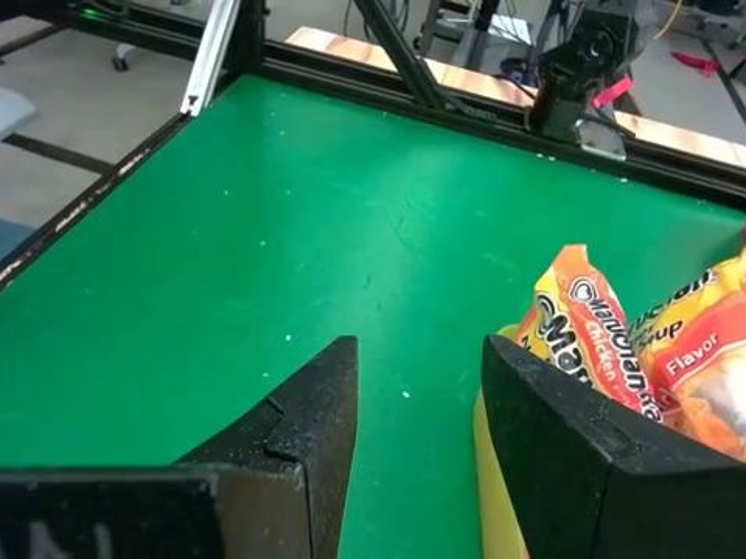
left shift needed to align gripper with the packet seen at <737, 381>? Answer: No
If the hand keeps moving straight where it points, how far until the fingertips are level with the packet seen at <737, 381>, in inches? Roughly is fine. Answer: 2 in
